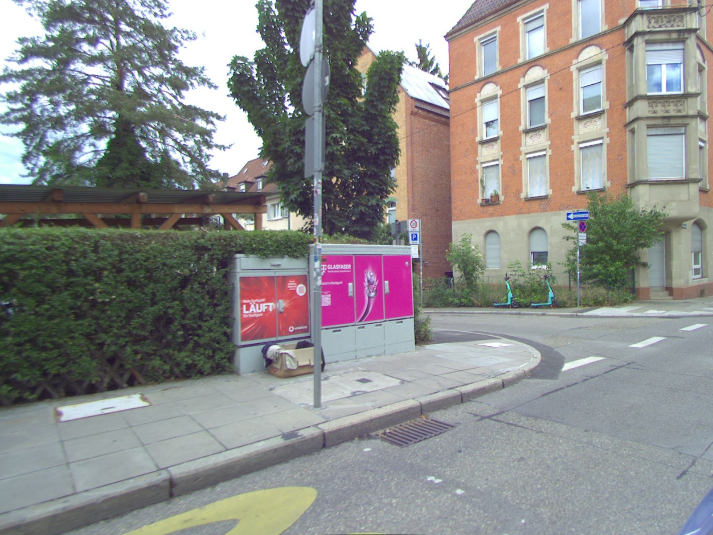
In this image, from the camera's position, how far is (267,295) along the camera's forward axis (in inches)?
243

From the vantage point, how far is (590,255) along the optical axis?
16659 millimetres

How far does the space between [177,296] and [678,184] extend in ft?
60.8

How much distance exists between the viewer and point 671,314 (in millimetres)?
12742

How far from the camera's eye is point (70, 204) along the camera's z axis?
19.2ft

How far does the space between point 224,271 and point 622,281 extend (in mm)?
15739

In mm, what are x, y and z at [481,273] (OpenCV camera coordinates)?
(6575, 314, 23012)

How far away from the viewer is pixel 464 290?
19708mm

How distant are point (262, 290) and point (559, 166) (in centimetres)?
1779

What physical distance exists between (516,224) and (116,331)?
19582mm

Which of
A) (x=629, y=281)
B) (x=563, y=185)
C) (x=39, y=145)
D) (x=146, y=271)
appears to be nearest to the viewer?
(x=146, y=271)

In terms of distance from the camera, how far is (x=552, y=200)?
1998cm

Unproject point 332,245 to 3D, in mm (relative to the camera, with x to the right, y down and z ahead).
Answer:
(-361, -320, 6652)

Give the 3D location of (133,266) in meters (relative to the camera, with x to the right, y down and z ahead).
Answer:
(-2.56, -0.01, 5.22)

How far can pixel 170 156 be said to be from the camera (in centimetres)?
2462

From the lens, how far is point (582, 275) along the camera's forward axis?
16908 mm

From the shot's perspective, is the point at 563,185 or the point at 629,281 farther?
the point at 563,185

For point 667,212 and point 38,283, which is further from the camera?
point 667,212

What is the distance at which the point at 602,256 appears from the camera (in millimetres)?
16424

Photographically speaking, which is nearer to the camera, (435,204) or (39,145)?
(39,145)

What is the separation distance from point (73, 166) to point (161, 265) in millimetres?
20240

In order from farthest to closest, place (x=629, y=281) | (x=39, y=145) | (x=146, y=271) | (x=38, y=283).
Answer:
(x=39, y=145)
(x=629, y=281)
(x=146, y=271)
(x=38, y=283)

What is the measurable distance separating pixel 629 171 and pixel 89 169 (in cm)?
2444
